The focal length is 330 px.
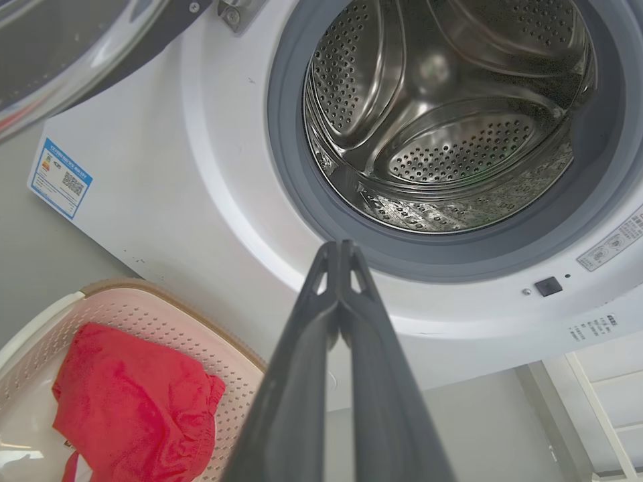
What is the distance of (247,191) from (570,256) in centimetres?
35.9

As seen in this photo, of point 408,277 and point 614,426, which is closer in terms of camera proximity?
point 408,277

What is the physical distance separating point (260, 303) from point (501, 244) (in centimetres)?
32.0

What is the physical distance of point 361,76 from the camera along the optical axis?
2.098ft

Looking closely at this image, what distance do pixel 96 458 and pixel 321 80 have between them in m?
0.673

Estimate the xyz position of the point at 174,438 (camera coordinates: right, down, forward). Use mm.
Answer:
(-156, 210, 360)

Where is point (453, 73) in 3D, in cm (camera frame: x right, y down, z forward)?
(24.6, -31.3, 58.7)

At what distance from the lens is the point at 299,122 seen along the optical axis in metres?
0.342

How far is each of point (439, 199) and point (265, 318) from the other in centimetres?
45.8

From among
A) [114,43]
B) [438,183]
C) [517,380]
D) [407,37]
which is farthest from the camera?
[517,380]

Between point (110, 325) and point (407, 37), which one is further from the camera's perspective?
point (407, 37)

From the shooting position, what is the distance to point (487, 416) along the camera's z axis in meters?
1.089

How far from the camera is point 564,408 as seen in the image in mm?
1588

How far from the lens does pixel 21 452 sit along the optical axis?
1.192 feet

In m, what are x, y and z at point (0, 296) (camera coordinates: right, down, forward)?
(-0.399, 0.070, 0.422)

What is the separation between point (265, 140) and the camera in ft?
1.125

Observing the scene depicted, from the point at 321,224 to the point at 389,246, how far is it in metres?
0.090

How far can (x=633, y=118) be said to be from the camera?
235 mm

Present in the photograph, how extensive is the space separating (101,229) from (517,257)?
1.752 ft

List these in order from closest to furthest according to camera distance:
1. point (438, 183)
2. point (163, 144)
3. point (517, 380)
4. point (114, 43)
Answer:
point (114, 43), point (163, 144), point (438, 183), point (517, 380)

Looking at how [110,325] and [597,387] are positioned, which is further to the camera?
[597,387]

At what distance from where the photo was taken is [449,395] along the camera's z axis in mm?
980

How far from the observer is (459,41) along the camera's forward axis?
549 millimetres
